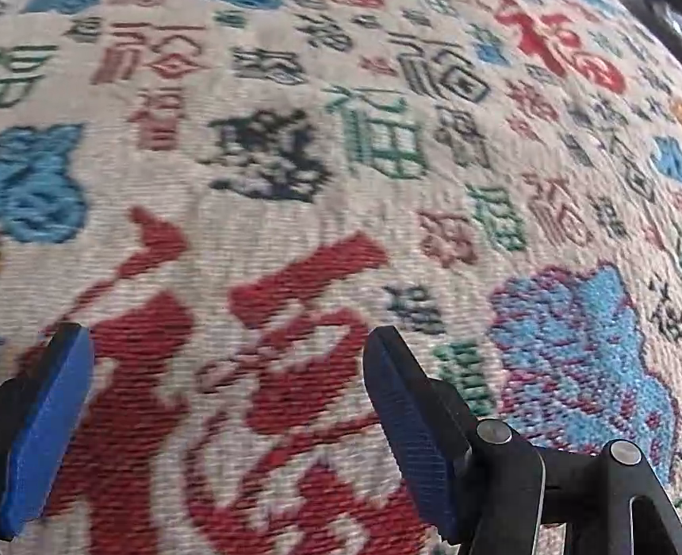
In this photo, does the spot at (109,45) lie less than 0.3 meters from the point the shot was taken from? yes
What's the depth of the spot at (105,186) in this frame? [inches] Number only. 6.0
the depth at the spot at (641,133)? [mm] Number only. 272
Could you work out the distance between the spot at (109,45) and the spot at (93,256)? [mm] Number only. 122
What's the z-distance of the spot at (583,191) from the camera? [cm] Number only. 21.7
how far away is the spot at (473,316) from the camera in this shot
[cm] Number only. 16.3
